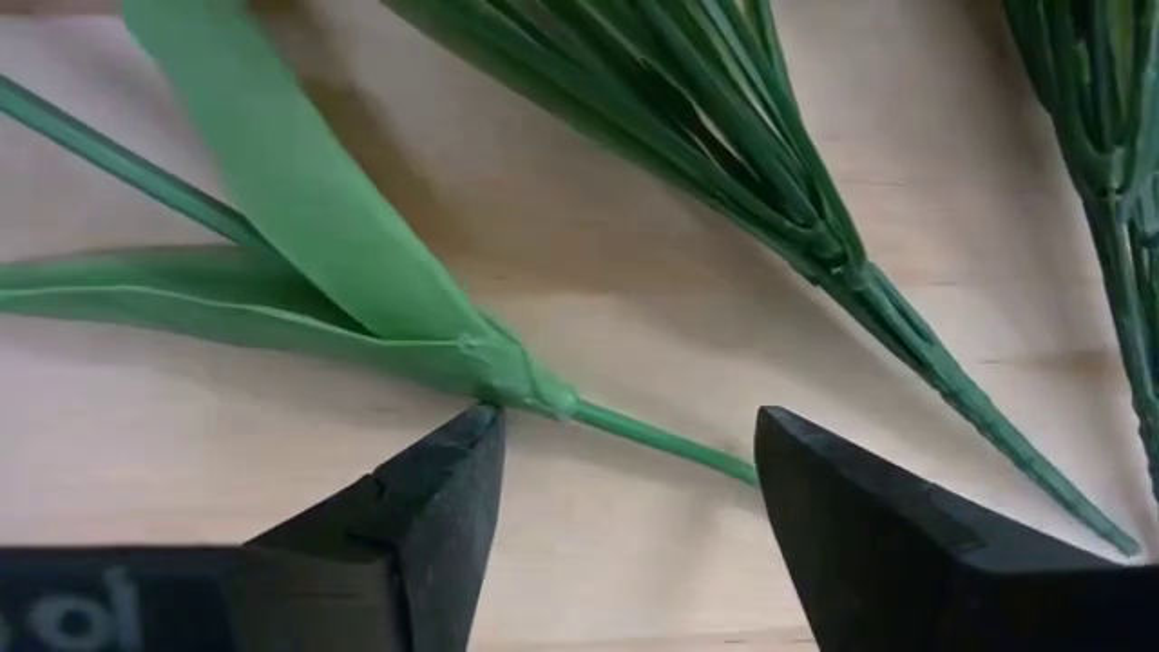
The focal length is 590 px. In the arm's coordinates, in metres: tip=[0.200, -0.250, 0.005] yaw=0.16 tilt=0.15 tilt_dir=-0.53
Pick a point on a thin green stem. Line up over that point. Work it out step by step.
Thin green stem: at (661, 444)
Where the gripper would land: (632, 418)
Gap right in the picture ≈ 0.006 m
Gap up in the picture ≈ -0.007 m
Picture right, in the arm's axes = (cos(yaw), sin(yaw)) = (cos(0.16), sin(0.16)) = (0.987, 0.159)
Picture up, in the arm's axes = (-sin(yaw), cos(yaw)) = (-0.159, 0.987)
Move = gap right × picture right + gap up × picture up = 0.006 × (0.987, 0.159) + (-0.007) × (-0.159, 0.987) = (0.007, -0.006) m
Target = tip + move = (0.200, -0.250) + (0.007, -0.006) = (0.207, -0.256) m
Distance to move = √(0.007² + (-0.006)²) = 0.009 m
Lined up before moving (within 0.02 m)? 0.009 < 0.02, so yes
